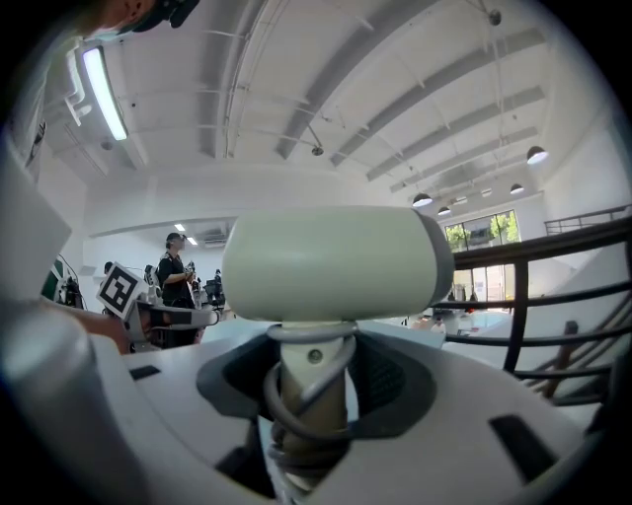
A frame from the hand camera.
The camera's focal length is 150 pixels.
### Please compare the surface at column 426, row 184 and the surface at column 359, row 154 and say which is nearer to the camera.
surface at column 359, row 154

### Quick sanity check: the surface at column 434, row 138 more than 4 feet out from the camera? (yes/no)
Yes

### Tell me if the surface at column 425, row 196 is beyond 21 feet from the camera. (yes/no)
No

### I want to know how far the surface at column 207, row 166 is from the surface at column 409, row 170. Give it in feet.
18.0

